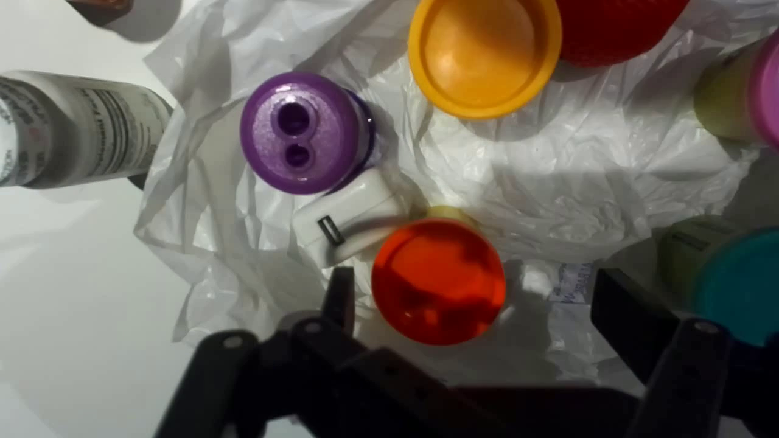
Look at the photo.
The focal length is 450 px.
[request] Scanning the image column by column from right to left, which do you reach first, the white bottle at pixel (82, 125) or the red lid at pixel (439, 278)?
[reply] the red lid
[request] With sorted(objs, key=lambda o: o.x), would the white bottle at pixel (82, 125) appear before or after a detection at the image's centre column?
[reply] before
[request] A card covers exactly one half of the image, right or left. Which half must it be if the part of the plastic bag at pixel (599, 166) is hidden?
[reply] right
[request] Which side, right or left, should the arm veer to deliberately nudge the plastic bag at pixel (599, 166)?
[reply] right
